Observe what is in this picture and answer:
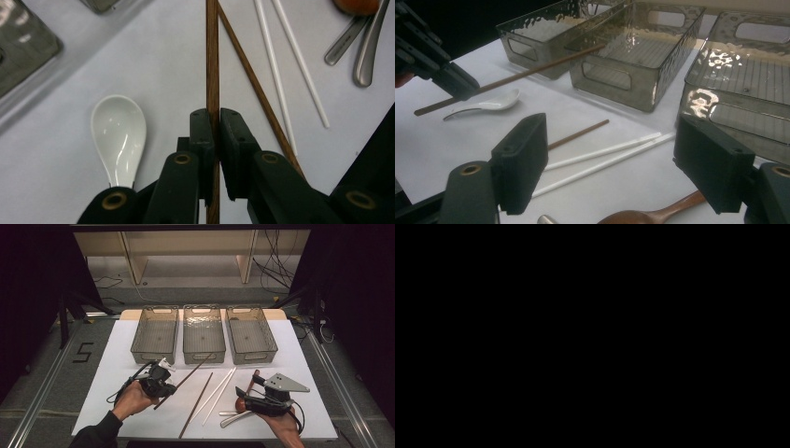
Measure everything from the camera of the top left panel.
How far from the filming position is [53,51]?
17.3 centimetres

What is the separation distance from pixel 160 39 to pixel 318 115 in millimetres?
165

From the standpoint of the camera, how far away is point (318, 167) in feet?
0.608

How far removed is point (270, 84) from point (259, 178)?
148 millimetres

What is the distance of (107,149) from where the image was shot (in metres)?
0.171

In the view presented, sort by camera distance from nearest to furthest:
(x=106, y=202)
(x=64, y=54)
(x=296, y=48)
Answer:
(x=106, y=202) → (x=64, y=54) → (x=296, y=48)

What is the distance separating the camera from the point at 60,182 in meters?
0.163

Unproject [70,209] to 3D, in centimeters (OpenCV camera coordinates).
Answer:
(-10.0, 7.7, 16.0)

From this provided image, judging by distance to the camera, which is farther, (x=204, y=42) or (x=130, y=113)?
(x=204, y=42)

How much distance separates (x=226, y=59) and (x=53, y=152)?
0.170 m

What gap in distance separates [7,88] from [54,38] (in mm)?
54

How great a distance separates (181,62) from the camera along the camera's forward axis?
0.627 ft

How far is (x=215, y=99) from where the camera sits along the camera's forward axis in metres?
0.090

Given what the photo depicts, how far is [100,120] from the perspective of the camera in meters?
0.168

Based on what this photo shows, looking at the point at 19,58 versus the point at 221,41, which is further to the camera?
the point at 221,41

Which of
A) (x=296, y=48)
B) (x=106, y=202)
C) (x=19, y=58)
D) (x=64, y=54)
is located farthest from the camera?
(x=296, y=48)

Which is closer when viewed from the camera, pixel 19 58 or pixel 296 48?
pixel 19 58

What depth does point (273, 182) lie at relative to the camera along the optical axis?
5.8 centimetres

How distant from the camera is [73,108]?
174 millimetres

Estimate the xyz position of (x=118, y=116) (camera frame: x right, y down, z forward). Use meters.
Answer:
(-0.066, 0.004, 0.172)

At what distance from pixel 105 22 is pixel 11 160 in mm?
141

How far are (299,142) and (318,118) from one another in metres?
0.031

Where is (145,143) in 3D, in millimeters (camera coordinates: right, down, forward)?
(-44, 27, 175)
